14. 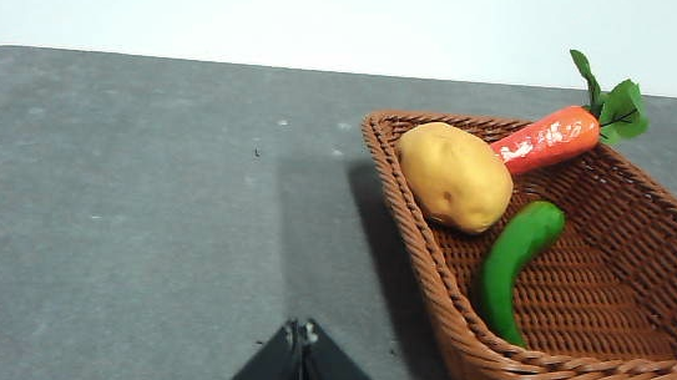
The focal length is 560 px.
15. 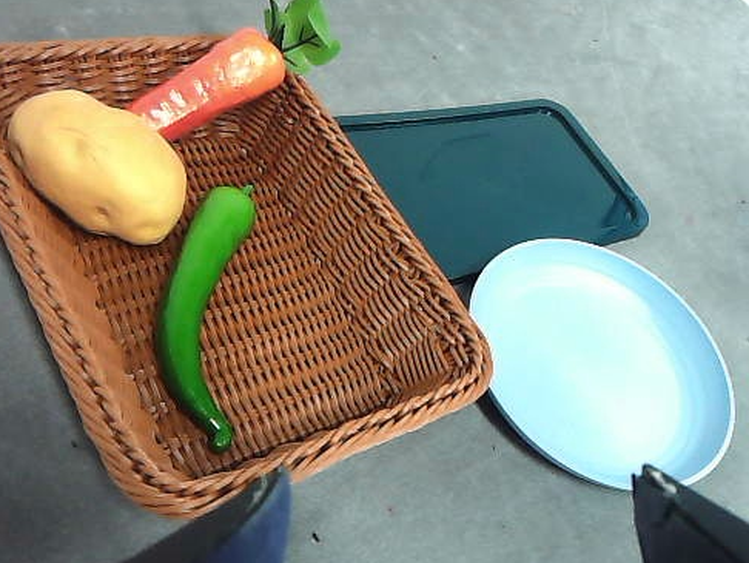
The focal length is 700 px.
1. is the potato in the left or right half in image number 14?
right
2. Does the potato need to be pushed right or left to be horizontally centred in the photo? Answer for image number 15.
right
